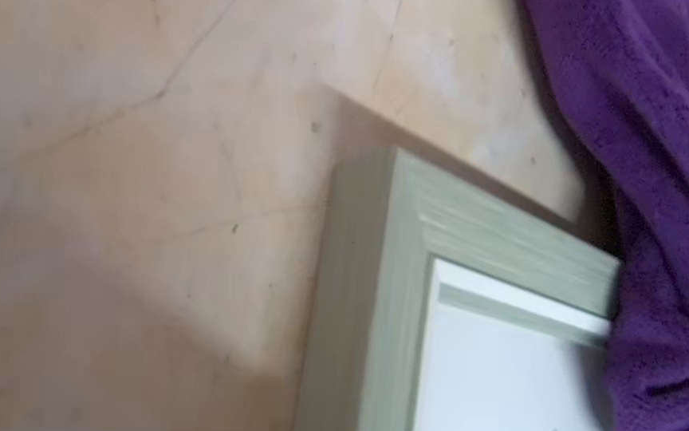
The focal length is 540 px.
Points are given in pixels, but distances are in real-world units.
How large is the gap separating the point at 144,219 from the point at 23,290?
0.02 meters

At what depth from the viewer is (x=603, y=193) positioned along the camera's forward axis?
0.19 metres

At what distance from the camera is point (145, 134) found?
3.63 inches

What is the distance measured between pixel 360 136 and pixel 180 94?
0.136ft

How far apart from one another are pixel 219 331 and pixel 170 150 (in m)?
0.03

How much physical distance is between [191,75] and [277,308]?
4.4cm

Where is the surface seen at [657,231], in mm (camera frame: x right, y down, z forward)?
(89, 5, 156)

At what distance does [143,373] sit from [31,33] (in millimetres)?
53

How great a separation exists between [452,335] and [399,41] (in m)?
0.07

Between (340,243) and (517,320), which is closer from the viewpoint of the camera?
(340,243)

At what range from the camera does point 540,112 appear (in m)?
0.16

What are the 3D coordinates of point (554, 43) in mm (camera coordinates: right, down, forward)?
(58, -44, 156)

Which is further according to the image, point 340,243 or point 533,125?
point 533,125

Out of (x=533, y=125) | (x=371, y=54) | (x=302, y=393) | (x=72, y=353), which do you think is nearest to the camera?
(x=72, y=353)

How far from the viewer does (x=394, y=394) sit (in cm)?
10.4

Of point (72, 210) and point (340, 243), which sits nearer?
point (72, 210)

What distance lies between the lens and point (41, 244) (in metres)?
0.08

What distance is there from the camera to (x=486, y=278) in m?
0.13

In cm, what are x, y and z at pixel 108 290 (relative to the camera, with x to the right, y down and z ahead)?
(-3.9, 1.2, 8.6)

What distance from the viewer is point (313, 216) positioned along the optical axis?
0.11 metres

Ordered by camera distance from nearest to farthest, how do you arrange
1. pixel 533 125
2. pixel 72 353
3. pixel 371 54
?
pixel 72 353
pixel 371 54
pixel 533 125

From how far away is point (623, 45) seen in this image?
0.495 ft

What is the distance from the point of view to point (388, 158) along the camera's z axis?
0.11m
